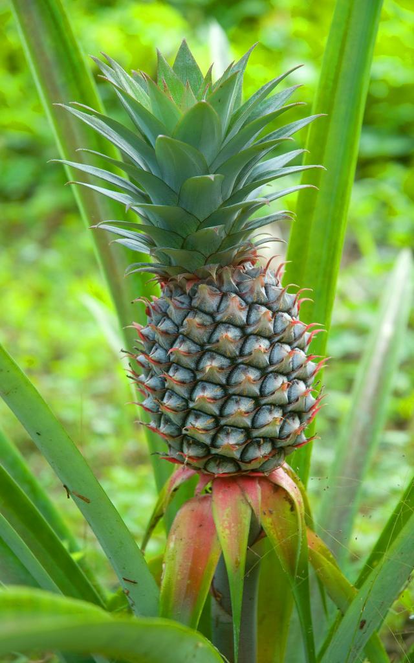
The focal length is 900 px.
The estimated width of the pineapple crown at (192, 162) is 16.4 centimetres.
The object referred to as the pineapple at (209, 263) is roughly 27.6 centimetres long.
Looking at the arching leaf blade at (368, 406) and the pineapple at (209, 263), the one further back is the arching leaf blade.
